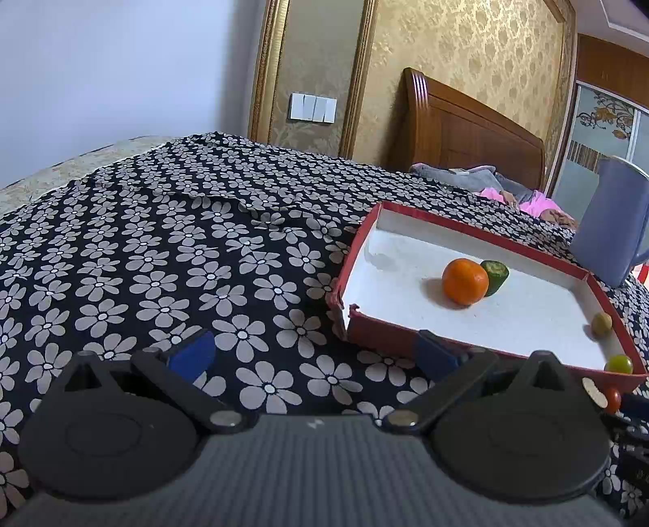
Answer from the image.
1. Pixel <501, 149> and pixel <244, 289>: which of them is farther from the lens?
Pixel <501, 149>.
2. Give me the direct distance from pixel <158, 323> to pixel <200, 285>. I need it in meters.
Roughly 0.054 metres.
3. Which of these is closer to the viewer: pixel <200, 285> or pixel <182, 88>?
Pixel <200, 285>.
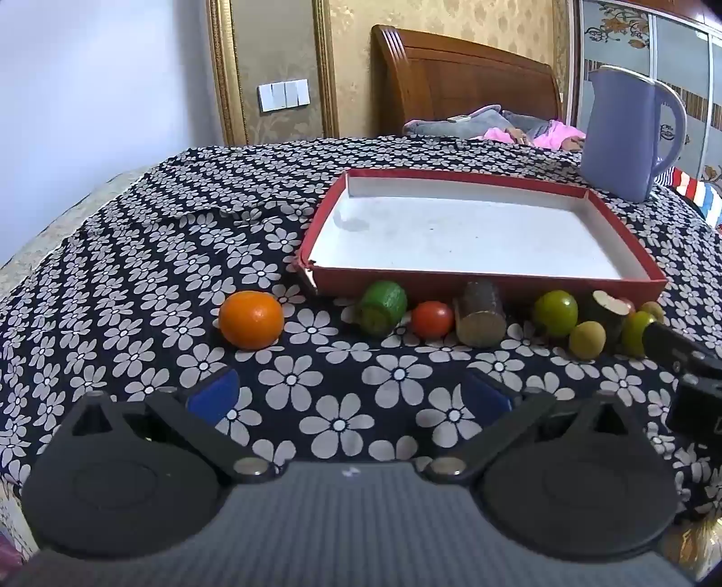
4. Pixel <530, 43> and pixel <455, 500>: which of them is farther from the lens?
Pixel <530, 43>.
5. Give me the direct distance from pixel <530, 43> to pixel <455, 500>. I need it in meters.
Roughly 2.644 metres.
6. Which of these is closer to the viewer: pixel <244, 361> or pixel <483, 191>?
Pixel <244, 361>.
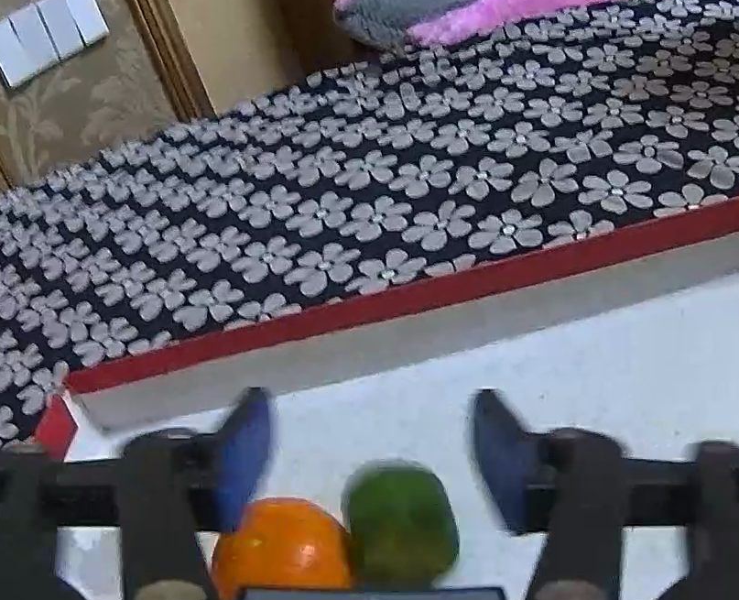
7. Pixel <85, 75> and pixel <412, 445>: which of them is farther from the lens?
Pixel <85, 75>.
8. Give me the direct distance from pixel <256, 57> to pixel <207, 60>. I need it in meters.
Roughly 0.103 metres.
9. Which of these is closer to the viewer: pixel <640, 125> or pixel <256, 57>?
Pixel <640, 125>.
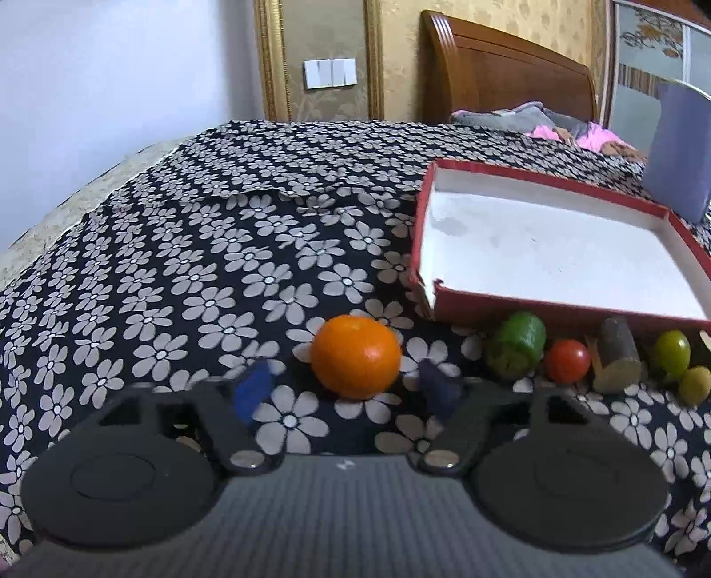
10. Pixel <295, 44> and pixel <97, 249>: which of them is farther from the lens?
Pixel <295, 44>.
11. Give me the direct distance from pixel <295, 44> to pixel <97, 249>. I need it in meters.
Roughly 0.803 metres.
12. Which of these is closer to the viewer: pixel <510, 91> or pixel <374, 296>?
Pixel <374, 296>.
